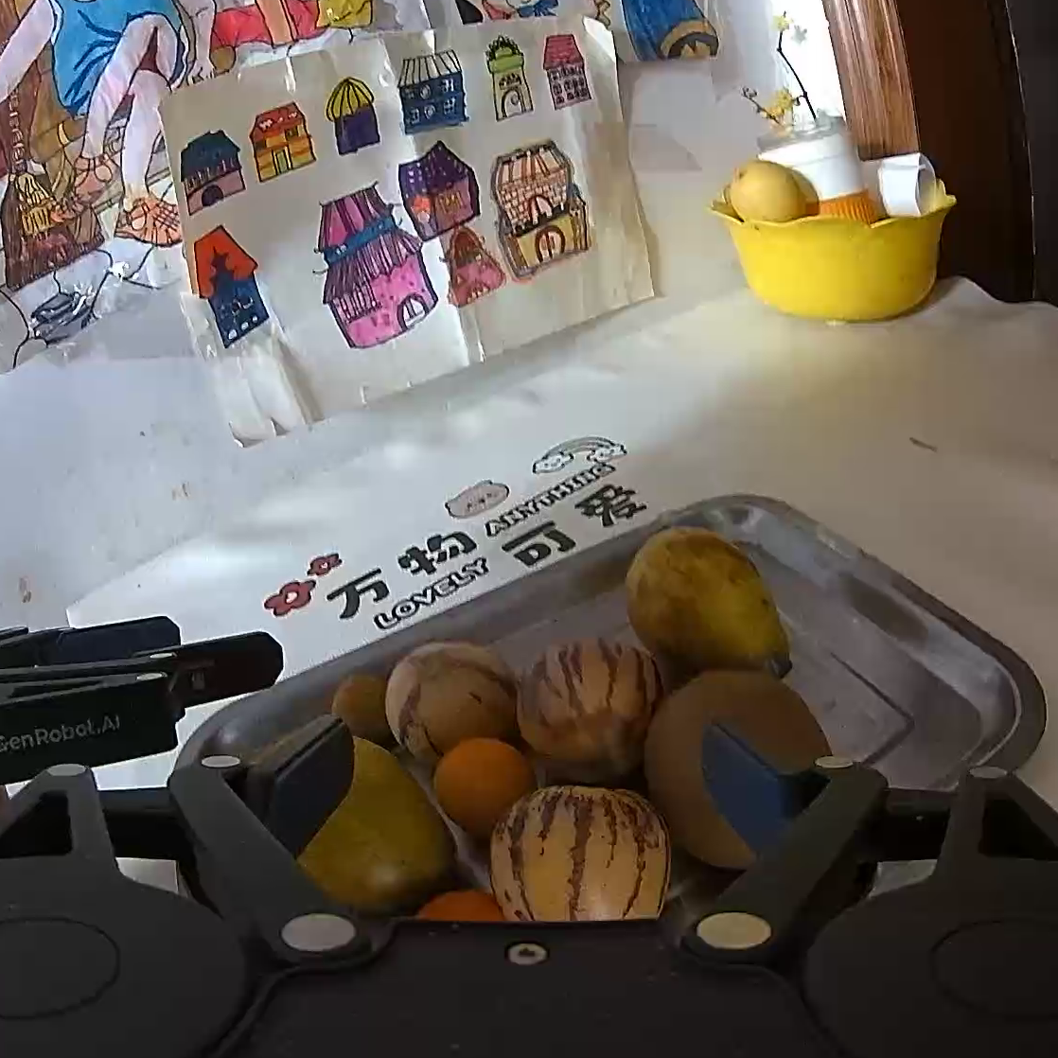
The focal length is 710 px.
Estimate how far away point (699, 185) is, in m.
0.566
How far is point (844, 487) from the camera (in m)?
0.348
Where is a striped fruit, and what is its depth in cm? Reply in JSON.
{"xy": [574, 852], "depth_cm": 17.6}
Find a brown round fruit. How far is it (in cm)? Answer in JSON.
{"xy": [449, 690], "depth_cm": 24.5}
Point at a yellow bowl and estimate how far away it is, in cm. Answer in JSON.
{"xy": [821, 267], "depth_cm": 46.3}
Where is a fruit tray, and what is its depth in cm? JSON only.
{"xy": [906, 685], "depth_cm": 23.5}
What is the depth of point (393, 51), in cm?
39.2
